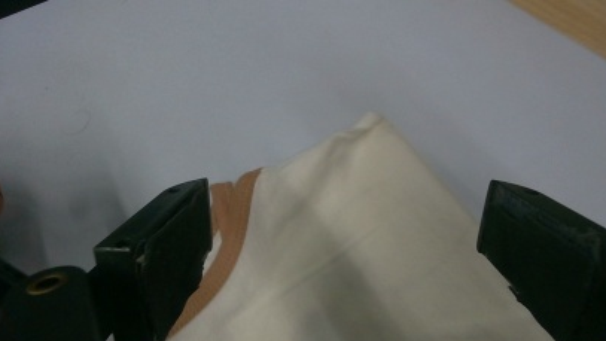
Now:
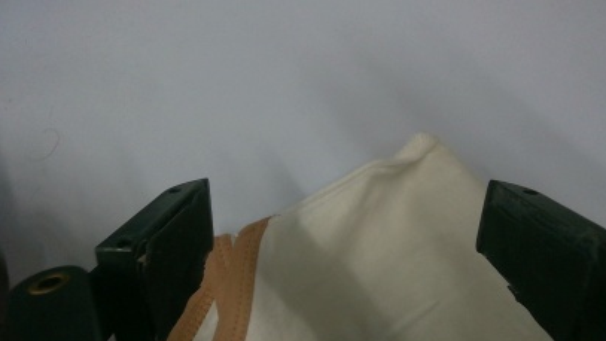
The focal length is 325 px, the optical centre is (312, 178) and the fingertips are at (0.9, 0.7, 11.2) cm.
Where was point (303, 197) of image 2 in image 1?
[283, 155]
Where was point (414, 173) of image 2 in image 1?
[366, 139]
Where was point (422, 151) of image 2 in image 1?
[371, 123]
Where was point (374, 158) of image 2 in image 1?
[334, 130]
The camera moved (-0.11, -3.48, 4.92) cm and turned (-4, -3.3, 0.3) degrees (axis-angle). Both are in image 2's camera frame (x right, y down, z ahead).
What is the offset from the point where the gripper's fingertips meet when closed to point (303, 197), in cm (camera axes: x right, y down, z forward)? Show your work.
Match in image 1: (283, 155)
Lens distortion: small
With the camera's turn undone = (283, 155) rotated by (4, 3.3, -0.3) degrees = (301, 132)
Shift in y = 132 - 197 = -65 px
Pixels from centre = 132 - 178 = -46 px
Depth = (focal length × move down - pixels from centre × move ahead) / shift = (325 × (-3.48) - (-46) × 4.92) / (-65) = (-1131 - (-226.32)) / (-65) = -904.68 / (-65) = 13.9 cm
Right of the camera = (x - centre x) × depth / focal length = (303 - 312) × 13.9 / 325 = -0.4 cm
Down from the camera = (y - centre y) × depth / focal length = (197 - 178) × 13.9 / 325 = 0.8 cm
Offset = (right, down, depth) - fingertips = (-0.4, 0.8, 13.9) - (0.9, 0.7, 11.2) = (-1.3, 0.1, 2.7) cm
Would the fingertips close on that exact spot? no
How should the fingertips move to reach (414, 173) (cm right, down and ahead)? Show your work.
Match in image 1: (366, 139)
Lens distortion: small
With the camera's turn undone = (366, 139) rotated by (4, 3.3, -0.3) degrees = (386, 115)
Shift in y = 115 - 173 = -58 px
Pixels from centre = 115 - 178 = -63 px
Depth = (focal length × move down - pixels from centre × move ahead) / shift = (325 × (-3.48) - (-63) × 4.92) / (-58) = (-1131 - (-309.96)) / (-58) = -821.04 / (-58) = 14.2 cm
Right of the camera = (x - centre x) × depth / focal length = (414 - 312) × 14.2 / 325 = 4.5 cm
Down from the camera = (y - centre y) × depth / focal length = (173 - 178) × 14.2 / 325 = -0.2 cm
Offset = (right, down, depth) - fingertips = (4.5, -0.2, 14.2) - (0.9, 0.7, 11.2) = (3.6, -0.9, 3.0) cm
Would the fingertips close on that exact spot? no
